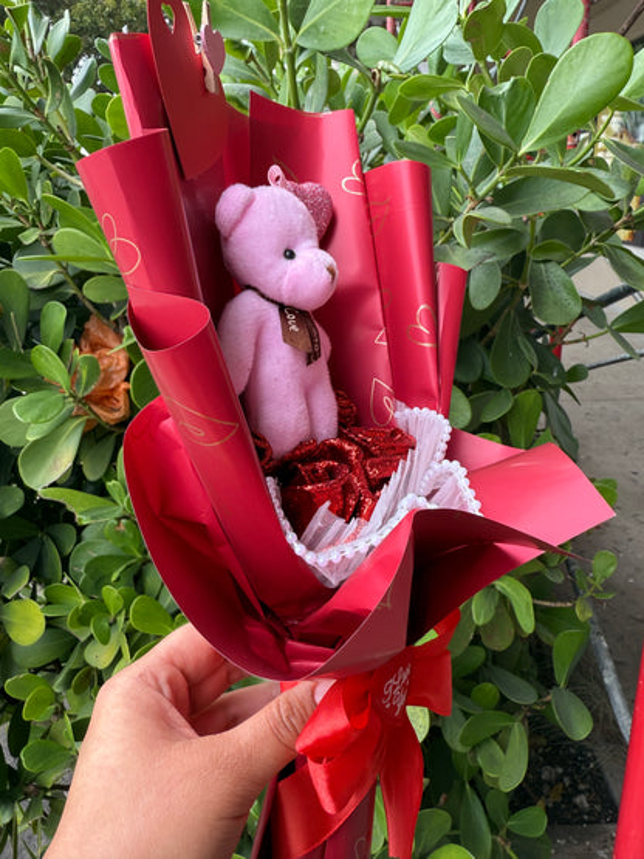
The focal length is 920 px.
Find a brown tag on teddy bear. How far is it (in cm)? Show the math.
Pixel: (301, 331)
Edges: (284, 305), (316, 359)
Size in pixels = √((316 − 284)² + (359 − 305)²) = 63 px
Physical size ≈ 2.5 cm
Depth = focal length × physical size / size in pixels = 920 × 2.5 / 63 = 36.5 cm
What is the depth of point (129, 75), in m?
0.32
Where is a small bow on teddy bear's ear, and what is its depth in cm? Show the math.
Pixel: (307, 197)
Edges: (273, 166), (330, 219)
Size in pixels = √((330 − 273)² + (219 − 166)²) = 78 px
Physical size ≈ 3.2 cm
Depth = focal length × physical size / size in pixels = 920 × 3.2 / 78 = 37.7 cm
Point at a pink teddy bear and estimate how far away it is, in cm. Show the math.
Pixel: (277, 310)
Edges: (271, 167), (287, 452)
Size in pixels = √((287 − 271)² + (452 − 167)²) = 285 px
Physical size ≈ 11.3 cm
Depth = focal length × physical size / size in pixels = 920 × 11.3 / 285 = 36.5 cm
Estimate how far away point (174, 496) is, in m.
0.36
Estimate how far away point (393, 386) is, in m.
0.41
